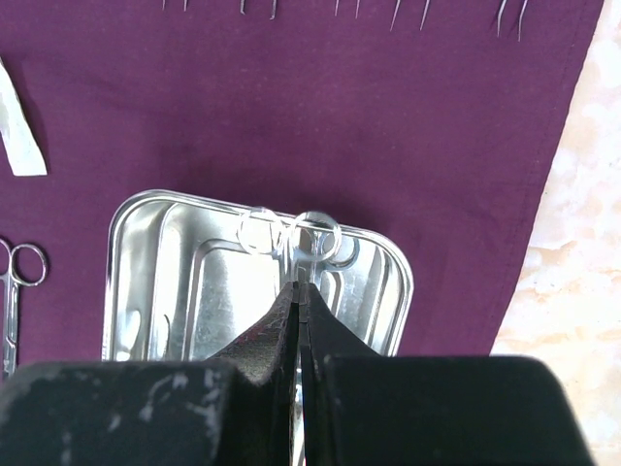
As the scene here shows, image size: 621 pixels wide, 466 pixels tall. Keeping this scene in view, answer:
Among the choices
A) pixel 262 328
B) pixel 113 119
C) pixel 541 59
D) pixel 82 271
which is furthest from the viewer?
pixel 82 271

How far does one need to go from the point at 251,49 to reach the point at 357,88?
6.4 centimetres

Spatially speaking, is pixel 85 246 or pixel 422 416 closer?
pixel 422 416

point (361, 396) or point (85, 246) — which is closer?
point (361, 396)

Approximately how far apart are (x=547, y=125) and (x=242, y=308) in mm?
211

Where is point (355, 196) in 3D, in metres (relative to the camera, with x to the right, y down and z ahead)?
(0.027, -0.023, 0.226)

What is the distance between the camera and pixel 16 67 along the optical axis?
0.22 metres

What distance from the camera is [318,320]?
10.1 centimetres

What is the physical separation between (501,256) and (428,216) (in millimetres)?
50

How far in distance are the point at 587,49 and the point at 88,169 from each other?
0.29m

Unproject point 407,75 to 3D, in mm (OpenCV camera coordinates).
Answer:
(54, -89, 210)

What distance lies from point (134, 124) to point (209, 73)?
0.06 meters

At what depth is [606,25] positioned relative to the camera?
20.1 cm

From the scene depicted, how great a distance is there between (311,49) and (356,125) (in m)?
0.05

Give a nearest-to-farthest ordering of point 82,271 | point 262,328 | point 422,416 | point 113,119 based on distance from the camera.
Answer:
point 422,416
point 262,328
point 113,119
point 82,271

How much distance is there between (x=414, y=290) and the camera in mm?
236

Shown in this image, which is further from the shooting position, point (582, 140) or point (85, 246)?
point (85, 246)

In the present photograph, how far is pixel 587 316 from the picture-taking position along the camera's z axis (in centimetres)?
23.6

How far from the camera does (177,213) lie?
23.5 cm

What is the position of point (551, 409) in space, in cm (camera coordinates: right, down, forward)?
(2.0, 1.5, 3.2)

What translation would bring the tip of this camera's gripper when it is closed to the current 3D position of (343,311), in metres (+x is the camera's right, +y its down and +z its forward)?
(0.024, 0.027, 0.093)

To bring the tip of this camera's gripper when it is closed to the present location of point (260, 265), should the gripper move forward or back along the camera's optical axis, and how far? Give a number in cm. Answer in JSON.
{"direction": "forward", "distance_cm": 9.1}

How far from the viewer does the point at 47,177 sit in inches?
9.35

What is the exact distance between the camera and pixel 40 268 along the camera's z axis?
0.825ft

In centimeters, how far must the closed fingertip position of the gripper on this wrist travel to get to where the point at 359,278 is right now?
9.4

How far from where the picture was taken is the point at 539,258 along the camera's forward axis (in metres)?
0.23

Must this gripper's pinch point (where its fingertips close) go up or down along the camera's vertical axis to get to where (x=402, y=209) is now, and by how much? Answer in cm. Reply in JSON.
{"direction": "up", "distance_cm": 3.6}
